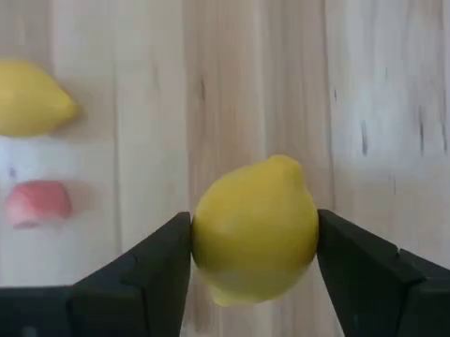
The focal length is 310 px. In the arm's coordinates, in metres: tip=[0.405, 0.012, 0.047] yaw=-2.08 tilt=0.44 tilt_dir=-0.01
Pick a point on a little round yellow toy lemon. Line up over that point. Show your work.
Little round yellow toy lemon: at (253, 229)
Going straight down, the gripper lands at: (254, 222)
Error right in the picture ~ 0.002 m
Error up in the picture ~ 0.000 m
Picture right, in the arm's axes = (cos(yaw), sin(yaw)) = (cos(-2.08), sin(-2.08)) = (-0.487, -0.873)
Picture up, in the arm's axes = (-sin(yaw), cos(yaw)) = (0.873, -0.487)
Move = error right * picture right + error up * picture up = 0.002 * (-0.487, -0.873) + 0.000 * (0.873, -0.487) = (-0.001, -0.002) m
Target = tip + move = (0.405, 0.012) + (-0.001, -0.002) = (0.404, 0.010) m
Length of the move = sqrt((-0.001)**2 + (-0.002)**2) = 0.002 m
Lined up before moving (within 0.02 m)? 0.002 < 0.02, so yes
